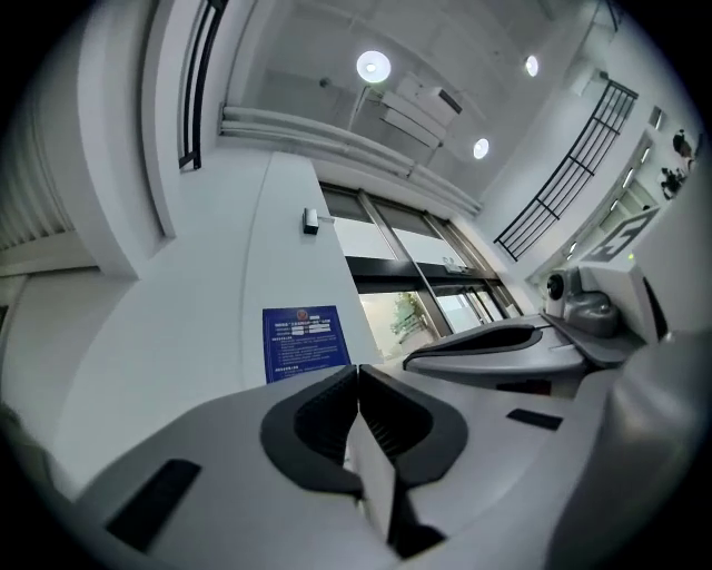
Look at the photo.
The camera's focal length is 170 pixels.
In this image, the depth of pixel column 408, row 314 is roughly 1.4 meters.
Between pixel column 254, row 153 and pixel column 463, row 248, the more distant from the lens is pixel column 463, row 248.
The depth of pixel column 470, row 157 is 3.3 meters.
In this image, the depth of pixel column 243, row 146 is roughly 1.6 meters.
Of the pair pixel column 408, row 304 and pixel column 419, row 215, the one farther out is pixel column 419, row 215.
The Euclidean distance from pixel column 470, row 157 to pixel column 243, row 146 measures 5.0 meters.
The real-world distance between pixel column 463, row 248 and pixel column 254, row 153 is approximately 4.1 meters.
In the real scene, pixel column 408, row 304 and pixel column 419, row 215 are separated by 2.7 meters, point to point.
